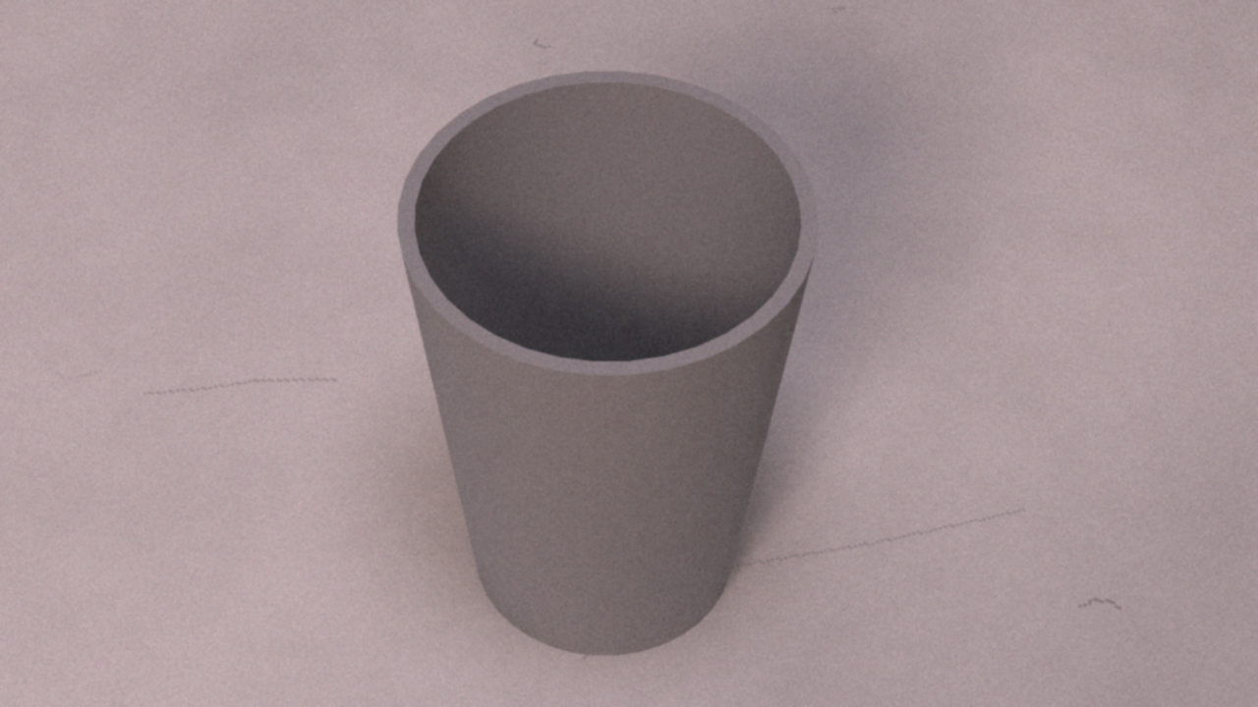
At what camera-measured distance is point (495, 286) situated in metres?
0.544

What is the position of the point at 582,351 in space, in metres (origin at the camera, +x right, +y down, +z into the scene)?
(-0.009, 0.000, 0.567)

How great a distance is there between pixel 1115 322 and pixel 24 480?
230mm

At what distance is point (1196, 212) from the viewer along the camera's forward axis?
63.7cm

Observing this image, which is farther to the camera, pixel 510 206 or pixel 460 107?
pixel 460 107

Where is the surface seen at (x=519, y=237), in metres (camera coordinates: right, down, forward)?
(-0.021, -0.022, 0.541)

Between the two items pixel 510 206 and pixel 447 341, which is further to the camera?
pixel 510 206

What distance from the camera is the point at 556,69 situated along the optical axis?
66.4 cm

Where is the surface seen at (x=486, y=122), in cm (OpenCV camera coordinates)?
(-2.6, -4.2, 51.9)

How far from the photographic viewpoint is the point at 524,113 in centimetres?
52.3

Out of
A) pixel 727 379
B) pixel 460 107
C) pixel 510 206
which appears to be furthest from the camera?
pixel 460 107

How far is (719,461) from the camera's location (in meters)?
0.512

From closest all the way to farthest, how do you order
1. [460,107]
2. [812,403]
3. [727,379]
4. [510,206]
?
[727,379] < [510,206] < [812,403] < [460,107]

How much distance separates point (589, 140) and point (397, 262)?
0.338 ft

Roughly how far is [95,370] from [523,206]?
11.7 cm

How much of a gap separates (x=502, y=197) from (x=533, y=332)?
0.036 metres

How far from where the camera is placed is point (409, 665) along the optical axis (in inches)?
21.83

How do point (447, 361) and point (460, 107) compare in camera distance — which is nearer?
point (447, 361)

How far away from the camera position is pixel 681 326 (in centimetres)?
55.7

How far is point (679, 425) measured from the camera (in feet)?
1.621

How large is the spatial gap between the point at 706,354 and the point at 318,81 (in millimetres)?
208

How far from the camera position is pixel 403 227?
1.636ft

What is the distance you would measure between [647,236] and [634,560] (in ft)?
0.206
